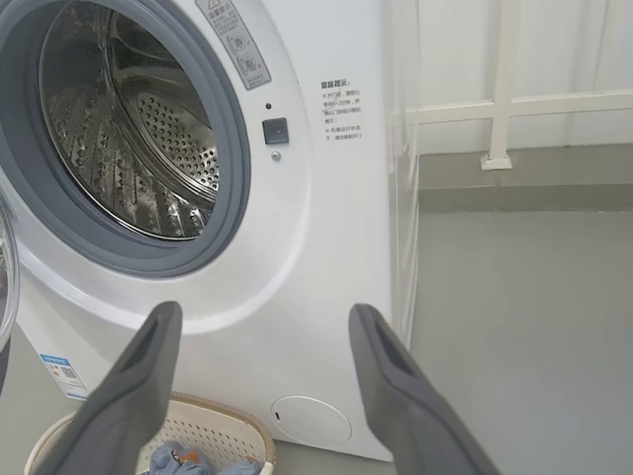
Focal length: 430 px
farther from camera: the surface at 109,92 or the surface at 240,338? surface at 109,92
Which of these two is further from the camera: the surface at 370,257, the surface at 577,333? surface at 577,333
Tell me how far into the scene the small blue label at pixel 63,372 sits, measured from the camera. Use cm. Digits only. 66.2
